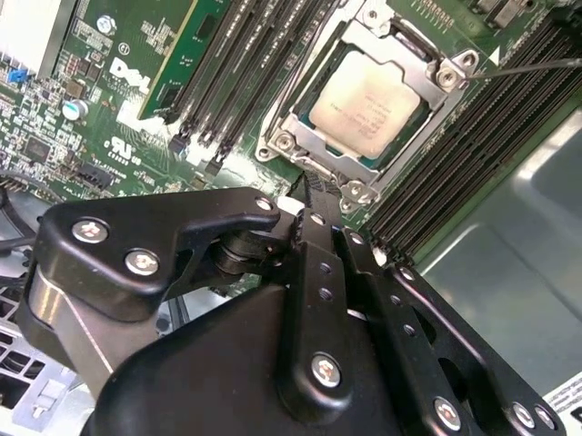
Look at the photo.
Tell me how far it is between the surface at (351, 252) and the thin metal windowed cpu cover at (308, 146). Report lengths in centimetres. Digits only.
8.2

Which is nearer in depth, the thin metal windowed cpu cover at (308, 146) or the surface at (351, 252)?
surface at (351, 252)

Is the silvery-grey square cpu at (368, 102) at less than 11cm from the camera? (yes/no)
No

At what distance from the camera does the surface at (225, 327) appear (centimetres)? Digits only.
6.9

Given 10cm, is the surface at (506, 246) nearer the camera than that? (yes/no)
No

